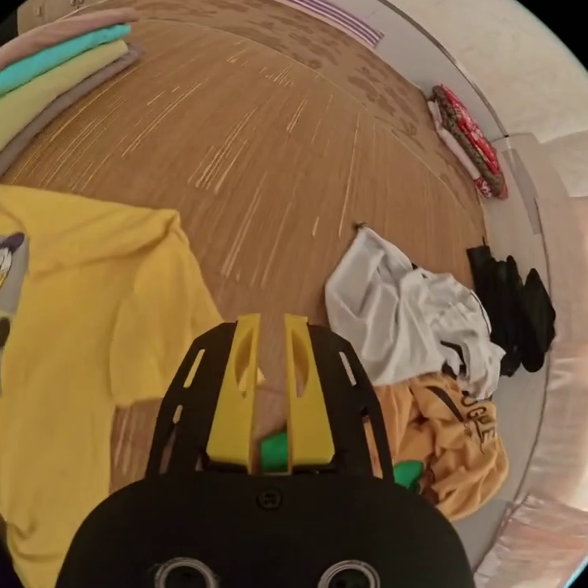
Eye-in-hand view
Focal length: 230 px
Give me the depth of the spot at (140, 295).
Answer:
Depth: 8.5 inches.
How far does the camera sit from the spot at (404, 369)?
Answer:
Looks like 11.3 inches.
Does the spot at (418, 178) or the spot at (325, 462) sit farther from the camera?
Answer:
It's the spot at (418, 178).
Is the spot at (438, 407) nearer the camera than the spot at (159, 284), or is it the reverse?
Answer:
The spot at (159, 284) is nearer.
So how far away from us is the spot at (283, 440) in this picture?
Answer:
Looks like 9.8 inches.
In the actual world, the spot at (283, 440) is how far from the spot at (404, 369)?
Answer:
It's about 7.4 inches.
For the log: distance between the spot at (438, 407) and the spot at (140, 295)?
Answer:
Just about 18.1 inches.
